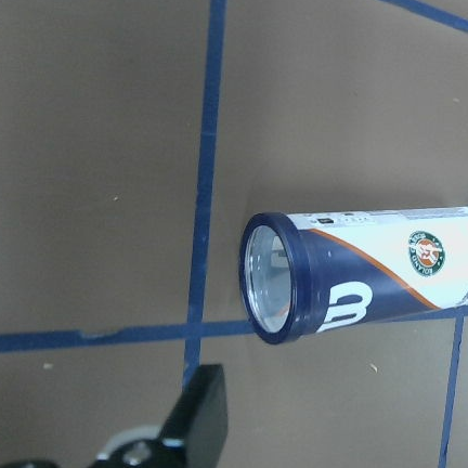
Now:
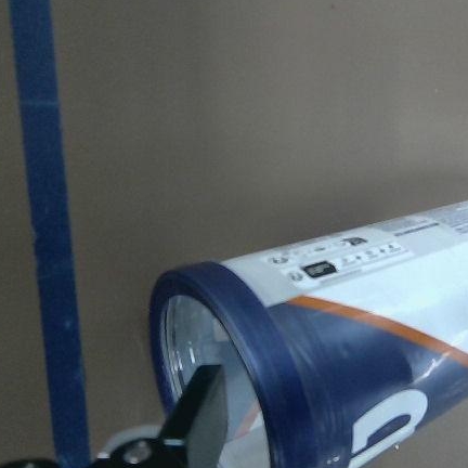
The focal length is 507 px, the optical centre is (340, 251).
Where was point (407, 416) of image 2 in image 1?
[360, 297]
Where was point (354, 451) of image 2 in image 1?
[330, 303]
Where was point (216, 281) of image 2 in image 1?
[276, 217]
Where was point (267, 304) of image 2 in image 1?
[298, 229]
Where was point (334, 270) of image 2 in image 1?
[332, 222]
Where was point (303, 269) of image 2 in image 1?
[318, 219]
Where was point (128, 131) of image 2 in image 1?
[243, 150]
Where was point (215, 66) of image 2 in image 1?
[288, 122]
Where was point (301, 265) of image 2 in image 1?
[317, 218]
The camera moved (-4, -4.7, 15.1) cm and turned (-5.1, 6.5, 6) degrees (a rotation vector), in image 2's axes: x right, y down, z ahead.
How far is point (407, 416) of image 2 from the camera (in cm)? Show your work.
In image 1: (360, 297)
Lens distortion: small
With the camera's turn undone = (360, 297) rotated by (5.1, -6.5, -6) degrees = (305, 252)
Parallax in y = 252 - 416 = -164 px
Pixels from centre = 252 - 251 = 1 px
Depth = (focal length * move down - pixels from centre * move ahead) / parallax = (507 * (-4.7) - 1 * 15.1) / (-164) = (-2382.9 - 15.1) / (-164) = -2398 / (-164) = 14.6 cm
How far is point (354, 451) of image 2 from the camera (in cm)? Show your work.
In image 1: (330, 303)
Lens distortion: small
With the camera's turn undone = (330, 303) rotated by (5.1, -6.5, -6) degrees = (276, 262)
Parallax in y = 262 - 451 = -189 px
Pixels from centre = 262 - 251 = 11 px
Depth = (focal length * move down - pixels from centre * move ahead) / parallax = (507 * (-4.7) - 11 * 15.1) / (-189) = (-2382.9 - 166.1) / (-189) = -2549 / (-189) = 13.5 cm
